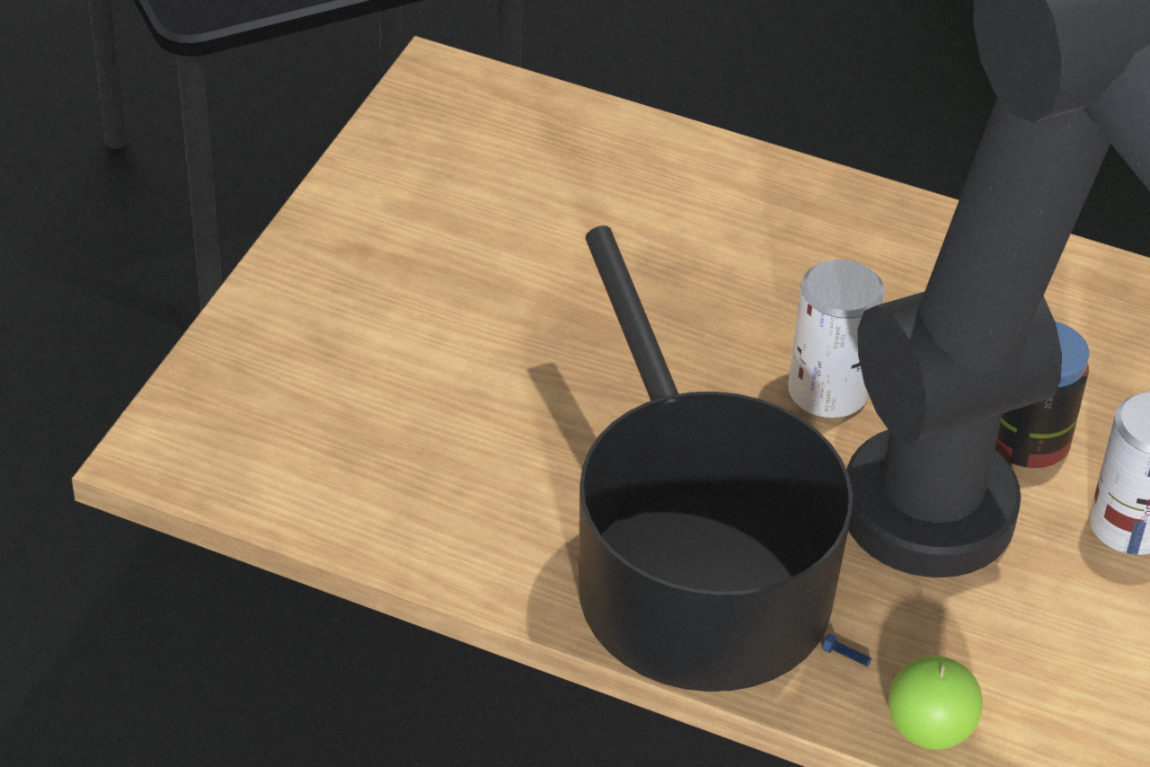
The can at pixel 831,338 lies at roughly 2.09 m from the camera.
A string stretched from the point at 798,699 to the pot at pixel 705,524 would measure 0.18 m.
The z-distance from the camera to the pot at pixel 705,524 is 2.07 m.
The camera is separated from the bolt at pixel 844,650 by 1.98 m.
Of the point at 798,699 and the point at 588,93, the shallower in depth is the point at 798,699.
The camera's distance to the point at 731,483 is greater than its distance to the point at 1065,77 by 0.47 m.
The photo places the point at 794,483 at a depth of 2.04 m.
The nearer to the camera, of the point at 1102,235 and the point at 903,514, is the point at 903,514.
